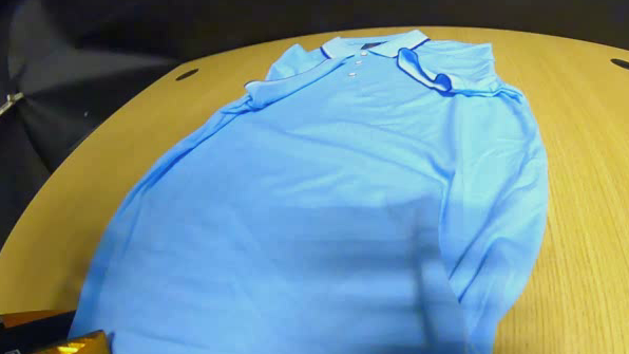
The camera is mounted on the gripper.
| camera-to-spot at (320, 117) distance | 13 inches |
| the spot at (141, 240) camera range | 10 inches |
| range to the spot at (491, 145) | 10 inches |
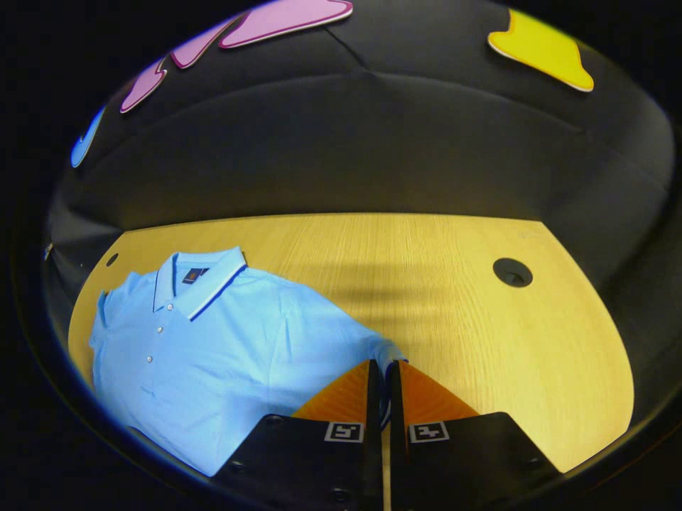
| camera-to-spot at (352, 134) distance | 9 inches |
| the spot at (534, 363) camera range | 5 inches |
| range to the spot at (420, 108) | 8 inches |
